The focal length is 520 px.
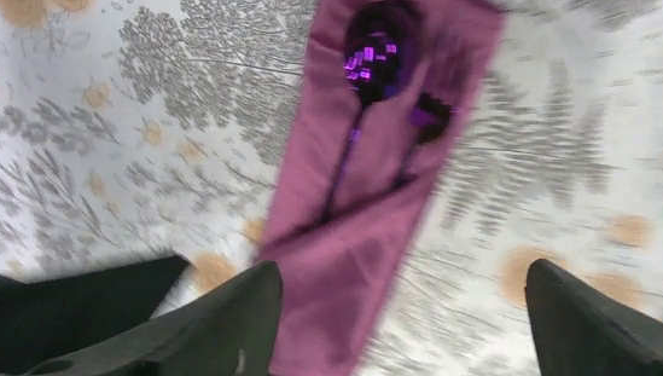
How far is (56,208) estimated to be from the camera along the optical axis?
41.6cm

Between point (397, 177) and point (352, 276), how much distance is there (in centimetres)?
6.8

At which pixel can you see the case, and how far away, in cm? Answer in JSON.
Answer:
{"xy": [354, 226], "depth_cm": 29.5}

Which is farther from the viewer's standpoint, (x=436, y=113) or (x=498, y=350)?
(x=498, y=350)

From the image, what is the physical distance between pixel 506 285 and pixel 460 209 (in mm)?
53

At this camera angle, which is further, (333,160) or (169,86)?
(169,86)

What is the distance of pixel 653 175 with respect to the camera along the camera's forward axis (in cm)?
23.8

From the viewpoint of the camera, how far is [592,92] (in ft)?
0.785

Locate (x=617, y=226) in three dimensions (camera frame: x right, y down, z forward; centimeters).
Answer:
(14.9, 2.0, 25.3)

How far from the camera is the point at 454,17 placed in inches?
9.55

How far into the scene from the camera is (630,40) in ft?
0.741

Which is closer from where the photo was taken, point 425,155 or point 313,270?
point 425,155

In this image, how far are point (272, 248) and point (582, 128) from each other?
0.193 m

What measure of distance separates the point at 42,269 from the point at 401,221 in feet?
1.025

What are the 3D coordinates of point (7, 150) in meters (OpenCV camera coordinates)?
(-0.232, -0.027, 0.415)

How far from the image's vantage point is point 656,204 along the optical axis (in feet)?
0.794

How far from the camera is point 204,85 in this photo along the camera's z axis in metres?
0.328

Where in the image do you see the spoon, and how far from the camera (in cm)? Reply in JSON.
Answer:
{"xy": [376, 42], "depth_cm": 24.0}

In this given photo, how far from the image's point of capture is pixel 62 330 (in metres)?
0.192
